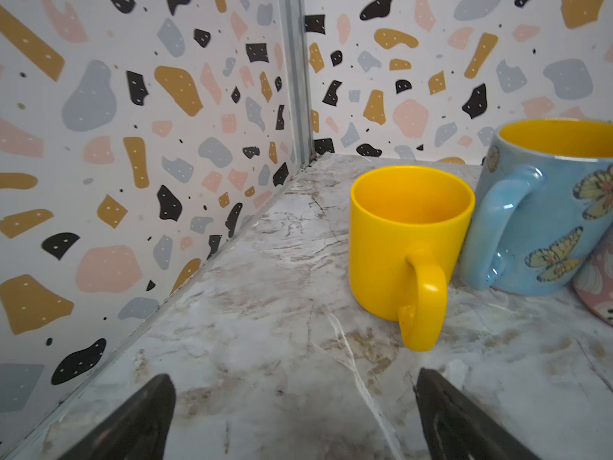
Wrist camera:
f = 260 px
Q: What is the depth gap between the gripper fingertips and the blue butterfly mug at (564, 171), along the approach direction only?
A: 0.097 m
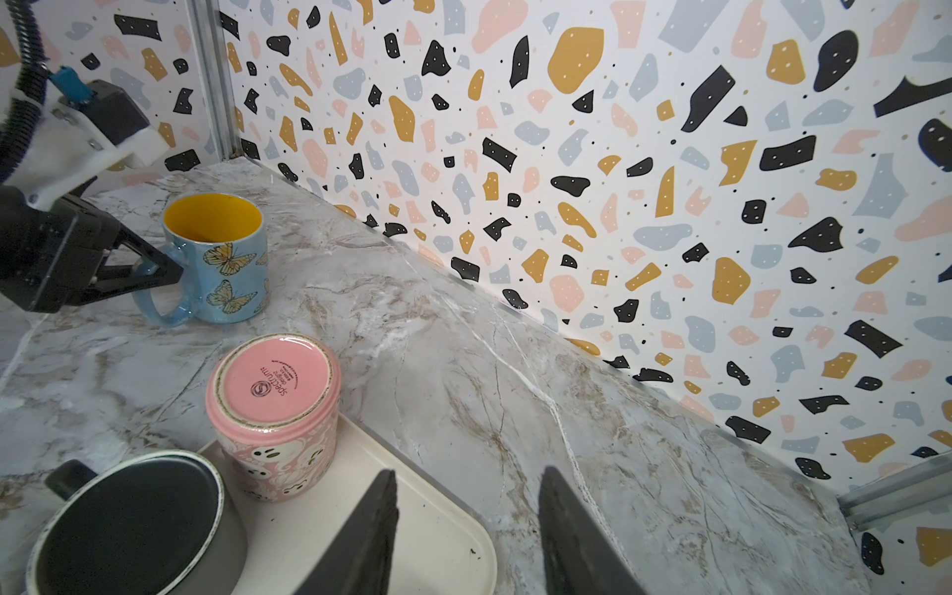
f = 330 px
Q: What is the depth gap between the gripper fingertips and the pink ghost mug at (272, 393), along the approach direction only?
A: 0.122 m
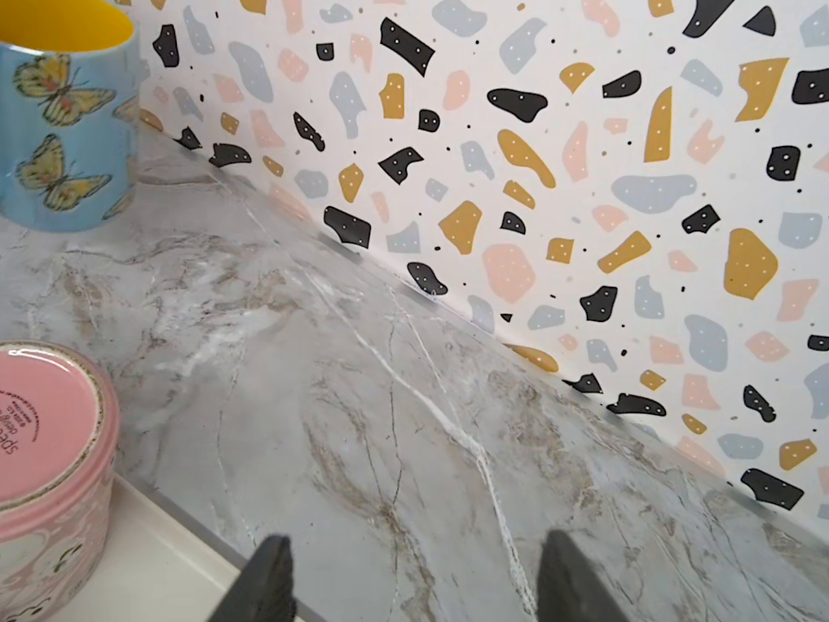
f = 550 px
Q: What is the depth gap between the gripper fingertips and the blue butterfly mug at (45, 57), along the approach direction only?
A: 0.220 m
